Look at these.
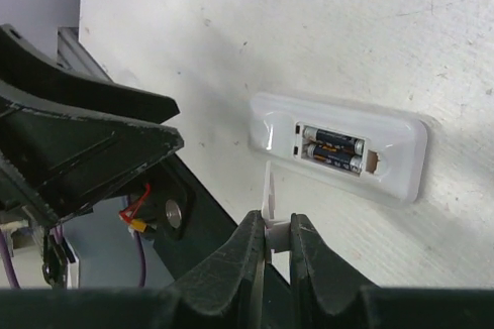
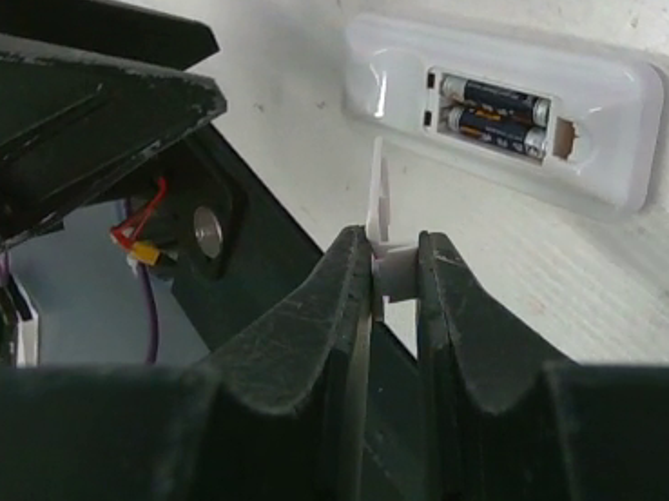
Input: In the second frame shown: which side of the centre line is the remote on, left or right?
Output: Right.
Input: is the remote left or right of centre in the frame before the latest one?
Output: Right.
